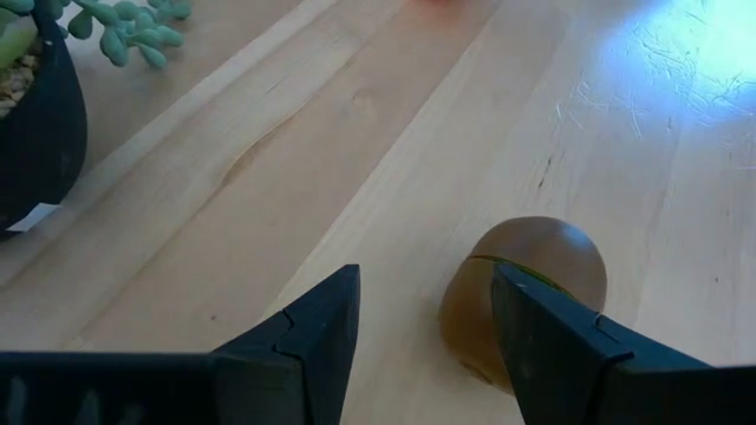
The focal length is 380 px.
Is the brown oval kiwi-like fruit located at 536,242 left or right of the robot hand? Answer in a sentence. Relative to my fingers, the brown oval kiwi-like fruit located at 536,242 is on my right.
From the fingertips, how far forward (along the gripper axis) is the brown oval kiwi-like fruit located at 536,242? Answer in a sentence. Along the gripper's pointing direction, the brown oval kiwi-like fruit located at 536,242 lies ahead of the fingertips by 0.029 m.
